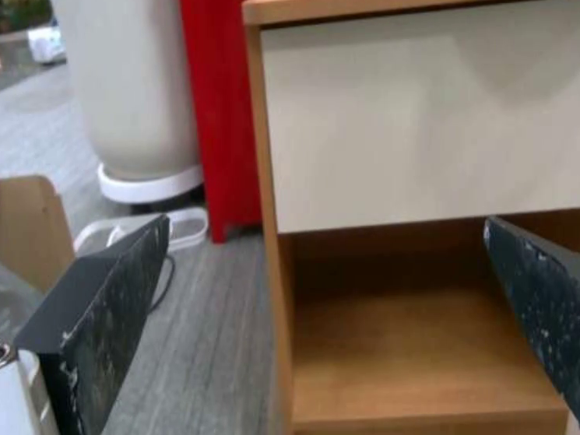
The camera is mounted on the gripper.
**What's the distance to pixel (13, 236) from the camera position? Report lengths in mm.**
approx. 726 mm

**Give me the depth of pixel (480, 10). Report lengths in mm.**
approx. 300 mm

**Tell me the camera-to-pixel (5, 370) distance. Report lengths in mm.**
approx. 68 mm

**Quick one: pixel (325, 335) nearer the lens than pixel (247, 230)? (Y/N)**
Y

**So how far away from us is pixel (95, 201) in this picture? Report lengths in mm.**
approx. 1189 mm

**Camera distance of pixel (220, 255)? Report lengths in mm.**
approx. 914 mm

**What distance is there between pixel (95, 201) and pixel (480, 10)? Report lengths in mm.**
approx. 1173 mm

